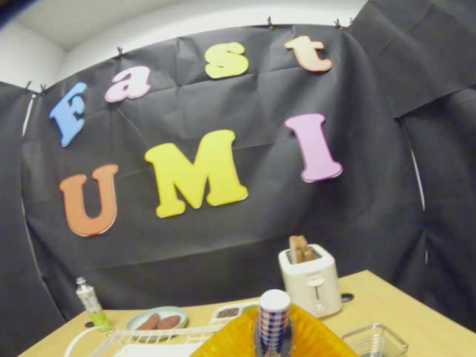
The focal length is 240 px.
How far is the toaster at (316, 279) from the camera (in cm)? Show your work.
Actual size ≈ 12.4 cm
Opposite edges: (285, 287), (337, 275)
Size in pixels = √((337 − 285)² + (287 − 275)²) = 53 px
Depth = focal length × actual size / size in pixels = 240 × 12.4 / 53 = 56.2 cm
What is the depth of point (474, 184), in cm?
58.6
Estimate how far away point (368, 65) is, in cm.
84.4
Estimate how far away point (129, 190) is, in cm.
77.1
